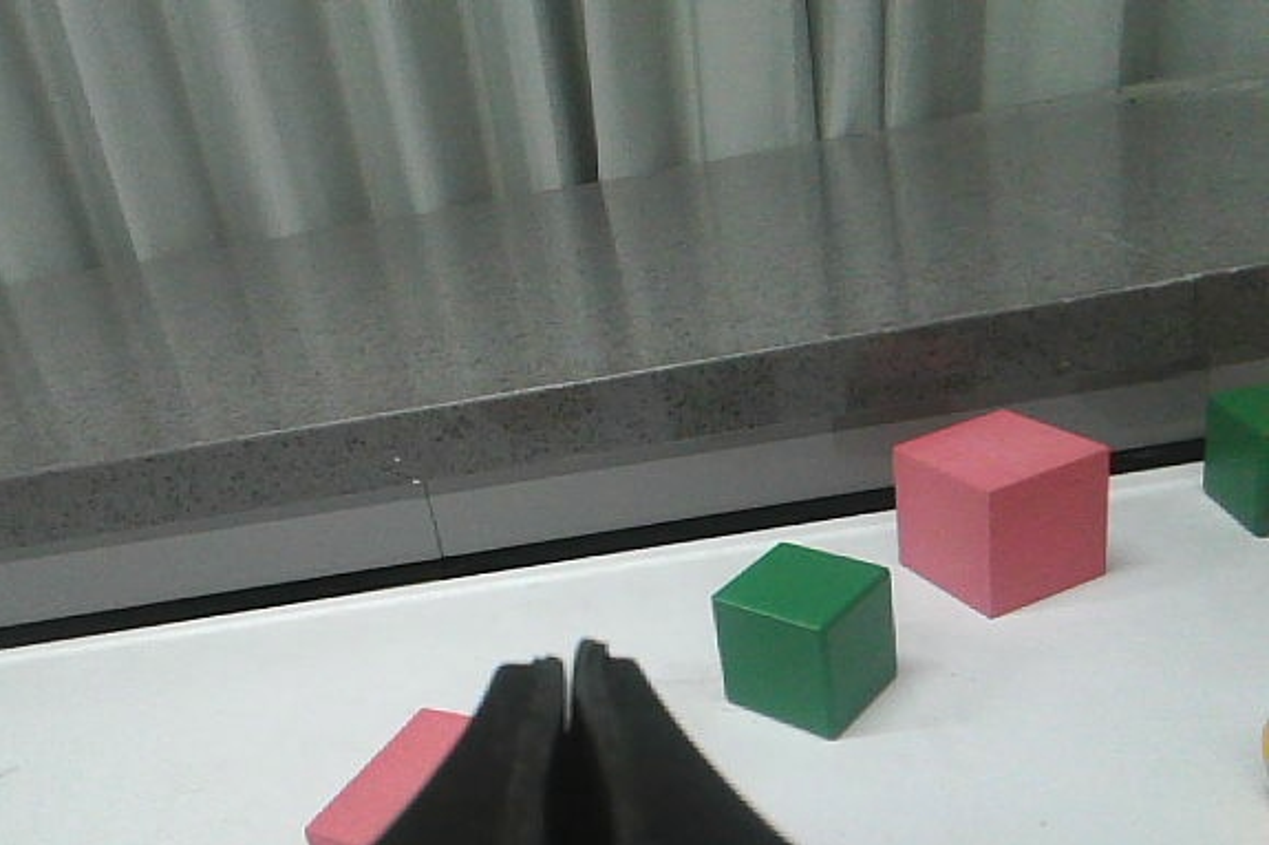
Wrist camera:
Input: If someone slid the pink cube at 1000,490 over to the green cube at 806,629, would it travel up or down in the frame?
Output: Down.
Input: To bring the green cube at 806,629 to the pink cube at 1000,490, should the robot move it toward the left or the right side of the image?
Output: Right.
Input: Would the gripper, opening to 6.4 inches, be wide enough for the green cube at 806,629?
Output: Yes.
